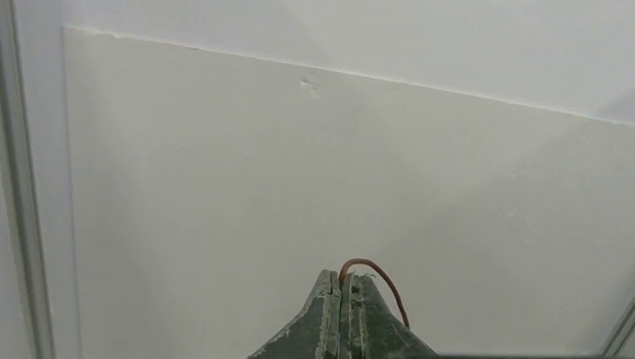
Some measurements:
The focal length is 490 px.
<question>Which one is deeper in the image, the spot at 574,347 or the spot at 316,252? Use a full sentence.</question>
<answer>Comparing the spot at 316,252 with the spot at 574,347, the object at greater depth is the spot at 574,347.</answer>
<question>From this vantage point, how far off is the spot at 366,342? Use a full sentence.</question>
<answer>Looking through the camera, the spot at 366,342 is about 0.083 m away.</answer>
<question>If I'm looking through this camera, how far away is the spot at 536,106? Use a full sentence.</question>
<answer>The spot at 536,106 lies at roughly 0.772 m from the camera.</answer>
<question>2 m — is the spot at 551,129 closer than that to the camera? True or false?</question>
<answer>true</answer>
<question>In this photo, does the spot at 530,184 lie less than 2 m from the point the shot was taken from? True or false?</question>
<answer>true</answer>
<question>Estimate, in the real 3D scene, the distance from the spot at 316,252 to the spot at 574,347. Use a full sentence.</question>
<answer>The distance from the spot at 316,252 to the spot at 574,347 is 0.722 m.</answer>
<question>How far apart, point to point, are the spot at 530,184 and the spot at 462,136? Use a full sentence.</question>
<answer>A string stretched from the spot at 530,184 to the spot at 462,136 would measure 0.179 m.</answer>
<question>Estimate how far from the lens the spot at 462,136 is. Use a full sentence.</question>
<answer>The range from the camera to the spot at 462,136 is 0.775 m.</answer>
